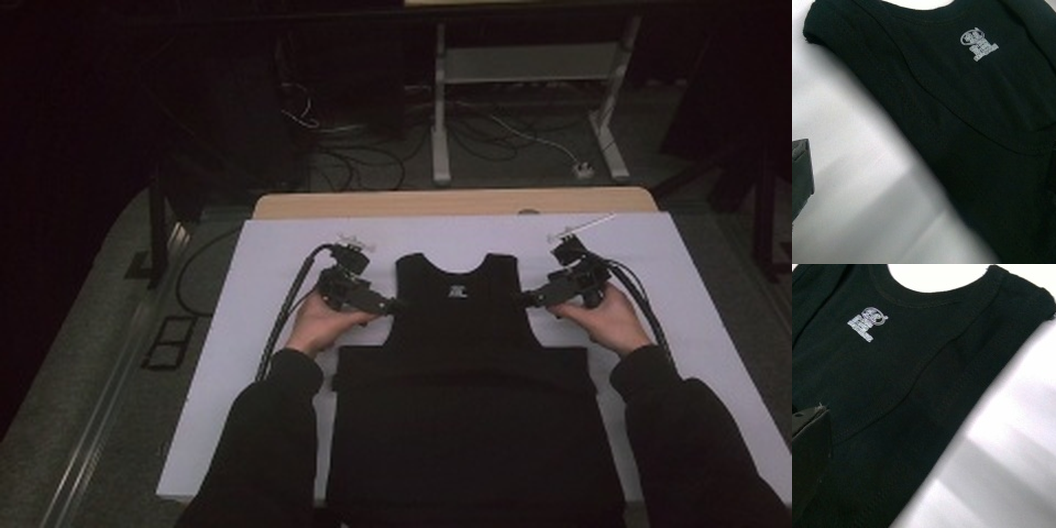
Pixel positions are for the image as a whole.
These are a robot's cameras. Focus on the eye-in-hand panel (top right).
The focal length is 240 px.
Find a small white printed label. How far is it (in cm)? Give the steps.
Location: (978, 44)
Opposite edges: (969, 30), (987, 54)
Size in pixels = √((987 - 969)² + (54 - 30)²) = 30 px
Actual size ≈ 2.3 cm
Depth = focal length × actual size / size in pixels = 240 × 2.3 / 30 = 18.4 cm
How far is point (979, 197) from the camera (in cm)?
12.9
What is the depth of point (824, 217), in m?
0.107
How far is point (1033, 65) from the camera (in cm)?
18.5
